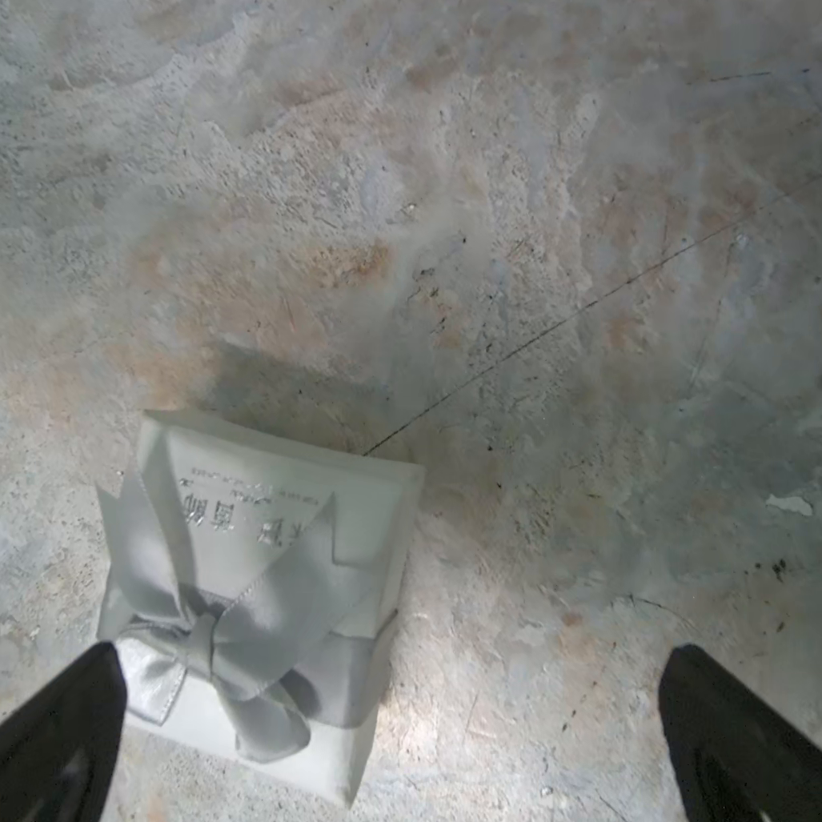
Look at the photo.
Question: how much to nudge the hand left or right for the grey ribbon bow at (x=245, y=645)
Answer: Left: 3.4cm.

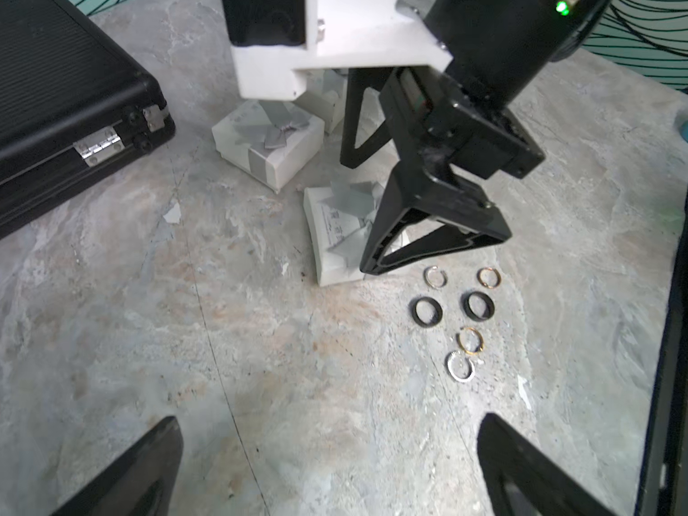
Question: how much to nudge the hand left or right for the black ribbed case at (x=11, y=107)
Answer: Left: 24.5cm.

